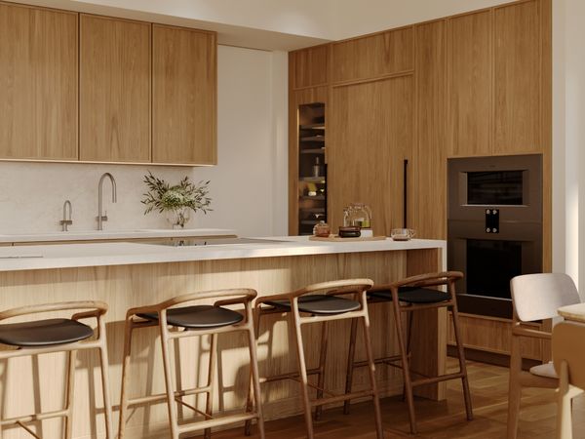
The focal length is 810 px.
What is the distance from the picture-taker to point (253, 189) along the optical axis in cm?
748

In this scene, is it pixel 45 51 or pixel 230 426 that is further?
pixel 45 51

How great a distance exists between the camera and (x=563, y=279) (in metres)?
3.68

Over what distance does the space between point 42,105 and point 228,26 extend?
1.62 m

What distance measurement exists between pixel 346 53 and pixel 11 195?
9.86 feet

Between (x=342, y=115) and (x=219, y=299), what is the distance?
3.31 meters

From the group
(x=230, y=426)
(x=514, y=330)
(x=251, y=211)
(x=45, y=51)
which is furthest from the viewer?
(x=251, y=211)

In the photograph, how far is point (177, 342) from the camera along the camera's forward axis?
4020 millimetres

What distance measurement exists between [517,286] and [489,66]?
2738 millimetres

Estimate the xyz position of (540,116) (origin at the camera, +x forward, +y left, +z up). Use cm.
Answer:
(548, -169, 70)

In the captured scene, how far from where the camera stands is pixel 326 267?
15.1ft

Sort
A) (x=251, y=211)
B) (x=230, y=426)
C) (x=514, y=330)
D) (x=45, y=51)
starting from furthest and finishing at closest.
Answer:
(x=251, y=211)
(x=45, y=51)
(x=230, y=426)
(x=514, y=330)

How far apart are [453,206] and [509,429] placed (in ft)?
9.47

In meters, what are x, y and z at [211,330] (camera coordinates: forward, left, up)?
(3.46, 0.35, -0.48)

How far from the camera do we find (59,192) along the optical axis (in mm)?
6379

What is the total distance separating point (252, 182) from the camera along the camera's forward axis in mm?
7465

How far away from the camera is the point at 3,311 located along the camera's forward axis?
321 centimetres

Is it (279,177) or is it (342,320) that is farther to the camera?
(279,177)

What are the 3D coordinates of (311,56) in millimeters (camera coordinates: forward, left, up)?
(7289, -172, 1478)

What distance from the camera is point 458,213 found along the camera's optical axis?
6020 mm

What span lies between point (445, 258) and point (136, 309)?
2083mm

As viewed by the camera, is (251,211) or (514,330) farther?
(251,211)

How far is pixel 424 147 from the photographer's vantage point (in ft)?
20.6
